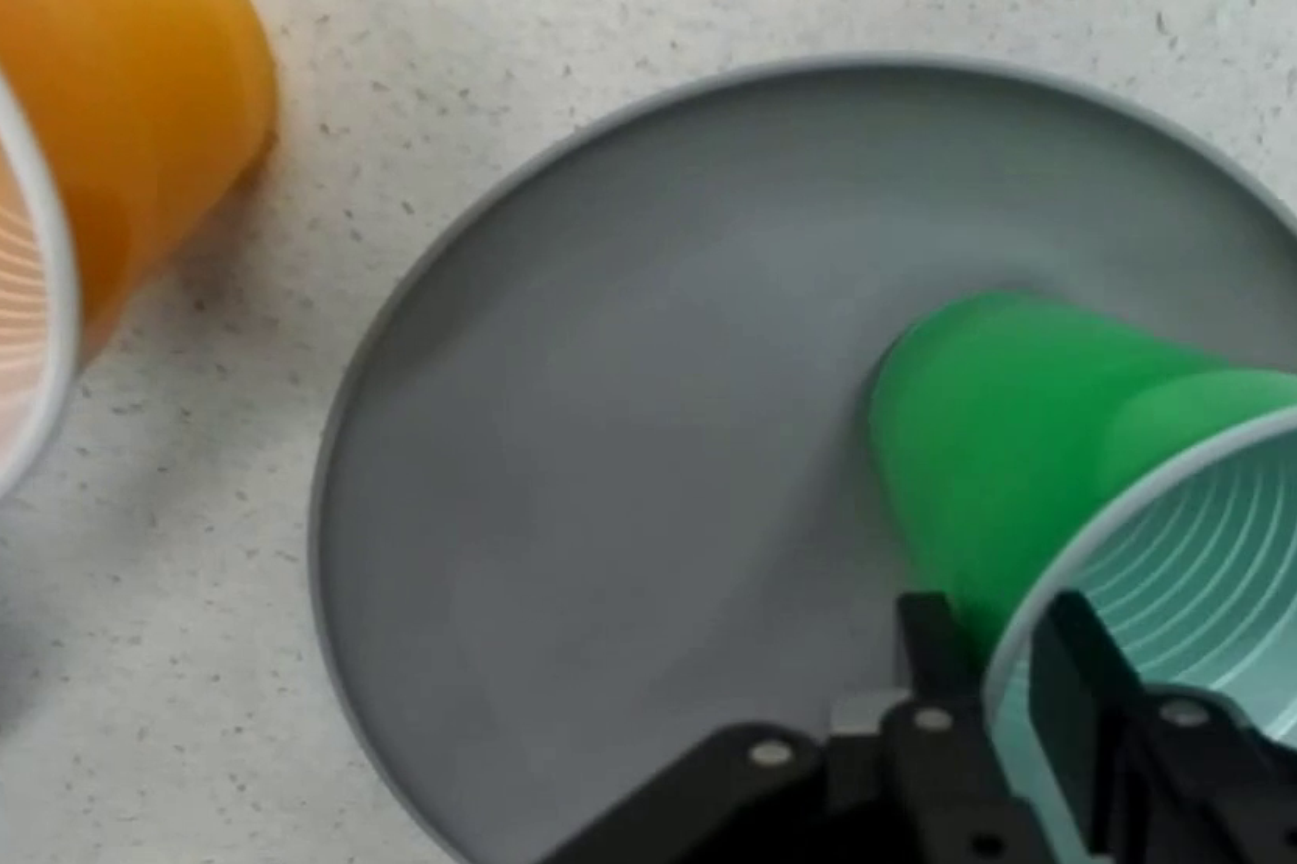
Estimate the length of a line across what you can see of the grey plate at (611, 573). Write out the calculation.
Actual size ≈ 23.0 cm
Opposite edges: (328, 662), (1184, 134)
Size in pixels = √((1184 − 328)² + (662 − 134)²) = 1006 px
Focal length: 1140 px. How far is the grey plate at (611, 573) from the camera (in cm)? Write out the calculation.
Distance from the camera = focal length × actual size ÷ size in pixels = 1140 × 23.0 ÷ 1006 = 26.1 cm
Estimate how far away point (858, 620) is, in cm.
29.5
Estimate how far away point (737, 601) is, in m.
0.292
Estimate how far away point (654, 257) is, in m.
0.245
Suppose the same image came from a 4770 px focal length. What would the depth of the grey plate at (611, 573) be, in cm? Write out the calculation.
Distance from the camera = focal length × actual size ÷ size in pixels = 4770 × 23.0 ÷ 1006 = 109.1 cm
